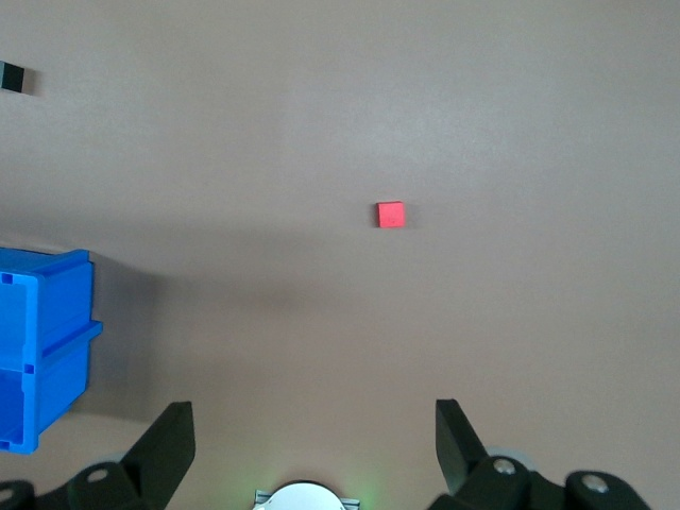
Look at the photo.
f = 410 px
- What depth does the camera see the red cube at (391,215) at?
- Somewhere near 23 inches.
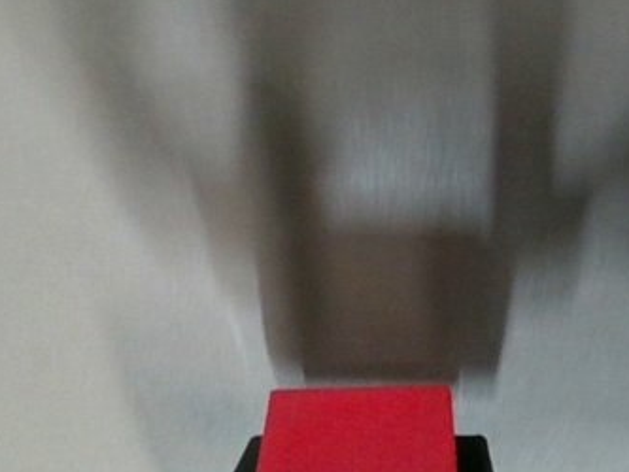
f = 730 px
- What depth does the camera see the surface at (357,255) at?
- Somewhere near 6 inches.
